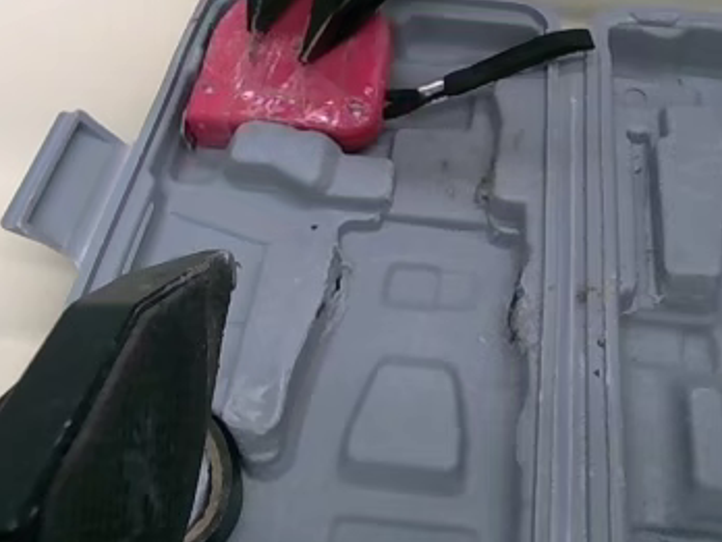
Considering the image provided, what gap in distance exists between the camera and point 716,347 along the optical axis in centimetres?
20.2

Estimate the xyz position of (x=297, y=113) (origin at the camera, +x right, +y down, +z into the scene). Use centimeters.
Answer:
(-1.8, -4.6, 23.9)

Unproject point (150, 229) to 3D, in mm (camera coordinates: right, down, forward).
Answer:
(-58, -12, 235)

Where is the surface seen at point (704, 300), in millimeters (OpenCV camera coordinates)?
(91, 8, 207)

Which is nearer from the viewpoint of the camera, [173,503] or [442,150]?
[173,503]

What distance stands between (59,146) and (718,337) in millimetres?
179

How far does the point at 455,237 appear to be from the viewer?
22.8cm

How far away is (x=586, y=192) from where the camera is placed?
221 millimetres

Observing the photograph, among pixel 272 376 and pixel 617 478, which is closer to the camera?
pixel 617 478

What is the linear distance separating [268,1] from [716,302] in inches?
6.15

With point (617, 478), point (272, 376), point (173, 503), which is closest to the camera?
point (173, 503)

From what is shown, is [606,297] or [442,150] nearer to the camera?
[606,297]

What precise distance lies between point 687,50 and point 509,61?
0.207ft

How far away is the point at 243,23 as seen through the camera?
0.833 feet

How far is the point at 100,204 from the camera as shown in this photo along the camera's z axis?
0.231 m

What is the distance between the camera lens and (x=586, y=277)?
20.7 cm

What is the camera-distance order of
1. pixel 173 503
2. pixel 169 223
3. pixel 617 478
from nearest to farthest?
1. pixel 173 503
2. pixel 617 478
3. pixel 169 223

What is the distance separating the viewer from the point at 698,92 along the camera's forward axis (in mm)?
250

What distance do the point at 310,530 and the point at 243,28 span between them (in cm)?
15.0

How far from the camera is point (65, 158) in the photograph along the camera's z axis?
0.728ft

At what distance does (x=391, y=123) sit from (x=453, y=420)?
9.9 centimetres

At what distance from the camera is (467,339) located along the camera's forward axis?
0.210 meters

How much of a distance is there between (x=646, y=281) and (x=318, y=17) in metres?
0.118
